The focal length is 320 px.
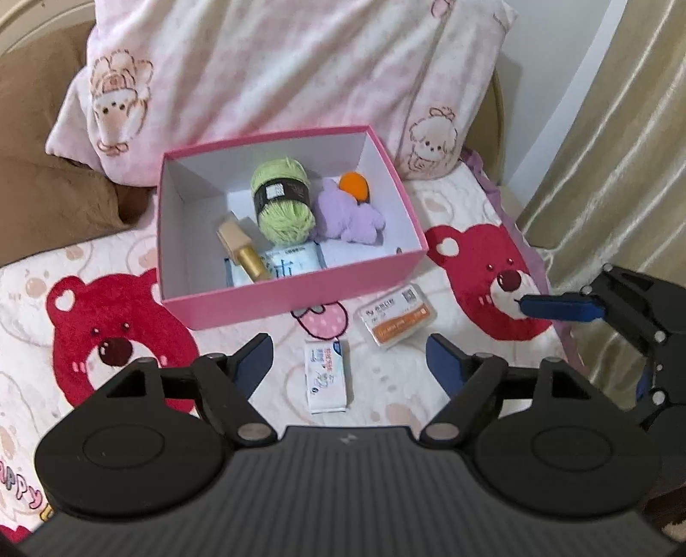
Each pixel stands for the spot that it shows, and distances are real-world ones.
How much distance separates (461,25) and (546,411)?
496mm

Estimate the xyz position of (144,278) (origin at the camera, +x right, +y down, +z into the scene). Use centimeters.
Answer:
(-27.2, 0.5, 36.7)

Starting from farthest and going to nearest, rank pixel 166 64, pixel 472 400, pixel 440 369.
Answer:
pixel 166 64 → pixel 440 369 → pixel 472 400

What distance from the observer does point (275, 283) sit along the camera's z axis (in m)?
0.31

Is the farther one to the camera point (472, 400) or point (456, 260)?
point (456, 260)

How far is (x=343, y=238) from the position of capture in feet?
1.43

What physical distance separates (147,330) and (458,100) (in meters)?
0.56

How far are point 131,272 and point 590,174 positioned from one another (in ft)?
3.06

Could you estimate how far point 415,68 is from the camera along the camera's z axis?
378mm

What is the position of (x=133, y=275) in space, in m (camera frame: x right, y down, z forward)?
(-0.289, 0.001, 0.364)

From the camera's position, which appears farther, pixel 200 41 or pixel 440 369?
pixel 200 41

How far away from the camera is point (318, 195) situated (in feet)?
1.49

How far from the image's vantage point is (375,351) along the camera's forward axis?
0.40m

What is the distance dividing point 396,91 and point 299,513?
18.67 inches

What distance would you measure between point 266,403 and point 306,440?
312 millimetres

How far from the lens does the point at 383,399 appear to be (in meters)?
0.37

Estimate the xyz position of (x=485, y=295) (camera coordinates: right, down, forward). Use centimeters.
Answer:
(21.1, 3.2, 46.3)

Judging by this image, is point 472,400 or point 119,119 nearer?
point 472,400

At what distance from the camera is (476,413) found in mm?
68

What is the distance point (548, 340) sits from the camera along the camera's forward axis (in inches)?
17.52

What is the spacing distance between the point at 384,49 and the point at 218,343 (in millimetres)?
436

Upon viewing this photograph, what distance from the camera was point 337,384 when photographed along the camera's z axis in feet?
1.19

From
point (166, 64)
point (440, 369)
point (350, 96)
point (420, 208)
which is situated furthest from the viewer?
point (420, 208)
